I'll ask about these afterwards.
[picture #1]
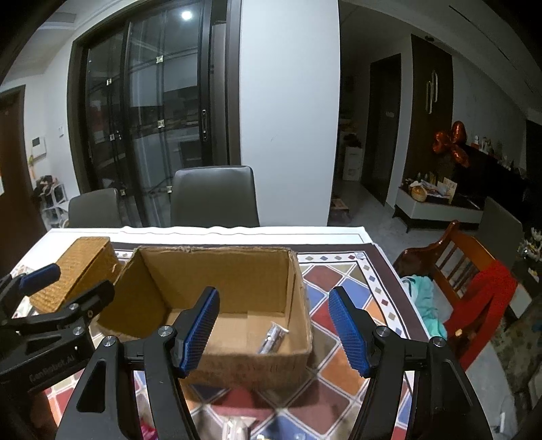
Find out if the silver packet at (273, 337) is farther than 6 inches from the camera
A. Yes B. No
A
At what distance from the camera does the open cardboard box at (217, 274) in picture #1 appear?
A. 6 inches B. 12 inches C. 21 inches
B
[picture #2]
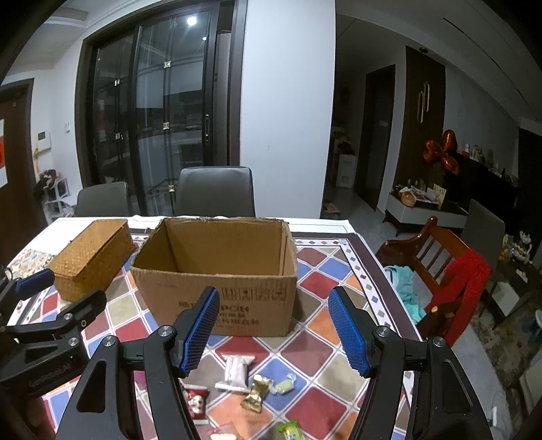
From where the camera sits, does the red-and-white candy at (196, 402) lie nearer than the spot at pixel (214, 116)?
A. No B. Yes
B
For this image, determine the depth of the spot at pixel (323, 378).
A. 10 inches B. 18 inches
A
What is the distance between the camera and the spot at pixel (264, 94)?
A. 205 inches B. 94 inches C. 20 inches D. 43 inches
D
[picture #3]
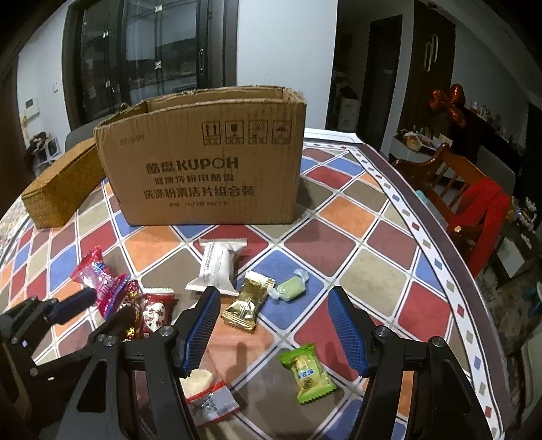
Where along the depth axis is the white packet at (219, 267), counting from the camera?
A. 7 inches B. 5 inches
A
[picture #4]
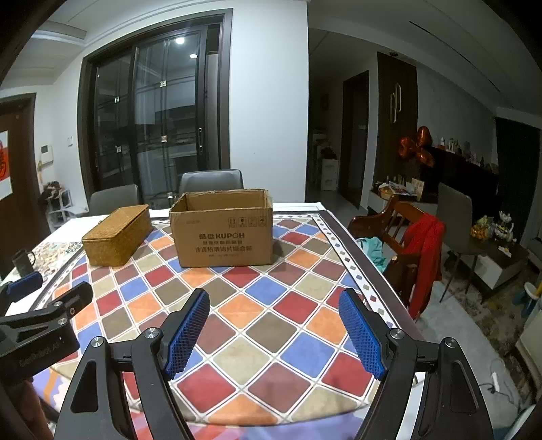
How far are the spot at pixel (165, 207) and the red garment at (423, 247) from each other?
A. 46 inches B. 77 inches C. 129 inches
B
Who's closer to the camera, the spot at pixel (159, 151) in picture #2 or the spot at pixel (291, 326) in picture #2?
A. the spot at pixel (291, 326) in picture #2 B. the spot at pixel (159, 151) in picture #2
A
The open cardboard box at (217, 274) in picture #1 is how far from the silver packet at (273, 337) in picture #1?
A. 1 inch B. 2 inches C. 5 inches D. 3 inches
C
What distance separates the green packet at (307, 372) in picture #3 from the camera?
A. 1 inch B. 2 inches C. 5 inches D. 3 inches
C
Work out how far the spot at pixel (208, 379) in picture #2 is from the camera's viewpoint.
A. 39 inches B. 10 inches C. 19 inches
B
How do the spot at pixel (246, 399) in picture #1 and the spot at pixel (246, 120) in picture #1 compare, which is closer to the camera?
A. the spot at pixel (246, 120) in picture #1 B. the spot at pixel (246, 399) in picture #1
B
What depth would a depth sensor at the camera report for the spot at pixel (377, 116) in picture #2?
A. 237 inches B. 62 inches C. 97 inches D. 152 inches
C
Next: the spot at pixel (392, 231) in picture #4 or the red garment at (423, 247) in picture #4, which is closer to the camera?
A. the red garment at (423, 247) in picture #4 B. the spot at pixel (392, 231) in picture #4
A
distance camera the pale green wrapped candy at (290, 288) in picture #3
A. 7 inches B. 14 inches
A
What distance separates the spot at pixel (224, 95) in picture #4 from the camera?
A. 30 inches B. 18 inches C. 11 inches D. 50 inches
D
